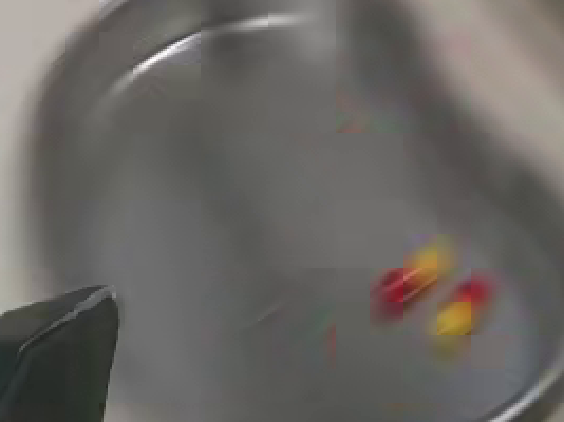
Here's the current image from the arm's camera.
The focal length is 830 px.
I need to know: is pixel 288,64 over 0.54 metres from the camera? No.
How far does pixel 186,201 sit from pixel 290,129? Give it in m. About 0.035 metres.
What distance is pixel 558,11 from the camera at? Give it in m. About 0.245 metres.
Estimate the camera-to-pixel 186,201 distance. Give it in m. About 0.218 metres.
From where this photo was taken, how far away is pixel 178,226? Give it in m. About 0.213 metres.
